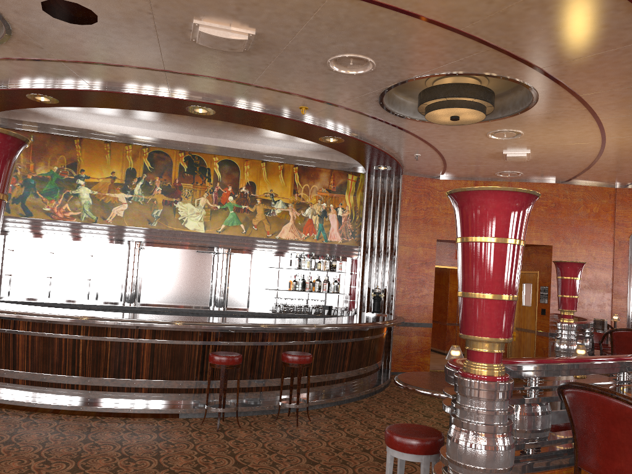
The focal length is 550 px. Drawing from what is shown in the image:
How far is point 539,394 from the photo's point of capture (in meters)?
2.82

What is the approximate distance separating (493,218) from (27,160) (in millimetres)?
8095

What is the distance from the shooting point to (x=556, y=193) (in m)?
9.66

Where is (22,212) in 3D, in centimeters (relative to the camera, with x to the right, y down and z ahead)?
(-445, -49, 831)

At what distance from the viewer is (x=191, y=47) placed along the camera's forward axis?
4.94 metres

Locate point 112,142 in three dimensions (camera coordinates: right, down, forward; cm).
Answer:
(-325, -163, 871)

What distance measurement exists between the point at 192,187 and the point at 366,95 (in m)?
4.12

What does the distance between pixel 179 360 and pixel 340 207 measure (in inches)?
182

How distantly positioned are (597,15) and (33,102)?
6.21 metres

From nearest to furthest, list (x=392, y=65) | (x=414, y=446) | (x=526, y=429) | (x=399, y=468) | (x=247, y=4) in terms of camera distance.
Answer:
(x=526, y=429) < (x=414, y=446) < (x=399, y=468) < (x=247, y=4) < (x=392, y=65)

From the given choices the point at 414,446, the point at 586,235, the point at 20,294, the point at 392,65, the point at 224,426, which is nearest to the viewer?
the point at 414,446

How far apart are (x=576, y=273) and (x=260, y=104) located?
4362 millimetres

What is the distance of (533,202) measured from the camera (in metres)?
2.24

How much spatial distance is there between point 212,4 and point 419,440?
3.37 meters

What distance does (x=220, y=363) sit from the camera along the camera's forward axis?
5.58 meters

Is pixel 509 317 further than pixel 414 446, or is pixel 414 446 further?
pixel 414 446

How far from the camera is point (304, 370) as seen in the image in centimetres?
680

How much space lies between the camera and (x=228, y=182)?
9215mm

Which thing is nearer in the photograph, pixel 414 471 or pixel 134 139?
pixel 414 471

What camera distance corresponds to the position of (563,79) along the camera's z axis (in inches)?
201

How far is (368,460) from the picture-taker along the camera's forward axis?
496 centimetres

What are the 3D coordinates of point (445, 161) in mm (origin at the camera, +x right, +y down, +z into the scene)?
(2076, -1330, 8745)

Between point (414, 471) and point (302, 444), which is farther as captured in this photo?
point (302, 444)
